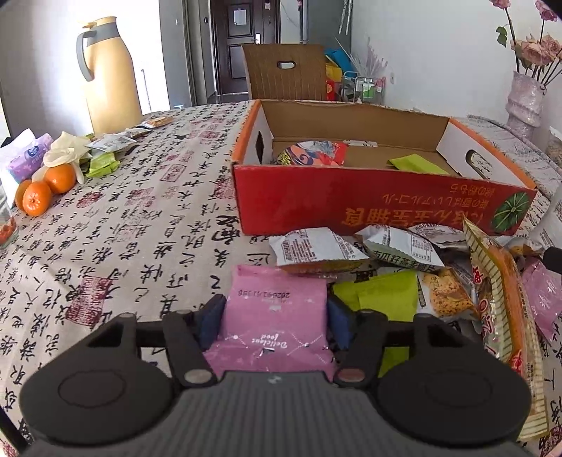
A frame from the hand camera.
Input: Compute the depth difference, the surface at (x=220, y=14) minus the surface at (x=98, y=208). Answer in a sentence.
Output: From the camera, the surface at (x=220, y=14) is more distant than the surface at (x=98, y=208) by 2.916 meters.
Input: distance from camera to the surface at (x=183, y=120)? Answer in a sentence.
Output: From where the picture was taken, the surface at (x=183, y=120) is about 0.532 meters away.
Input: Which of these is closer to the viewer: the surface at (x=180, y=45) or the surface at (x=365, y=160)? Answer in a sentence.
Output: Of the surface at (x=180, y=45) and the surface at (x=365, y=160), the shallower in depth is the surface at (x=365, y=160).
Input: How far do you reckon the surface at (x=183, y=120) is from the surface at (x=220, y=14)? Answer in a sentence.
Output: The actual distance between the surface at (x=183, y=120) and the surface at (x=220, y=14) is close to 4.418 meters.
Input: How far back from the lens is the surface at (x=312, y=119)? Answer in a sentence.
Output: In camera coordinates, the surface at (x=312, y=119) has a depth of 0.366 meters.
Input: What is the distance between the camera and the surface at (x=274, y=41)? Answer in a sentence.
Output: The camera sees the surface at (x=274, y=41) at a depth of 3.583 meters.
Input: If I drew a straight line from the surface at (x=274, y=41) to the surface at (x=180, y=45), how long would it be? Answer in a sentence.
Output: Going straight from the surface at (x=274, y=41) to the surface at (x=180, y=45) covers 1.917 meters.
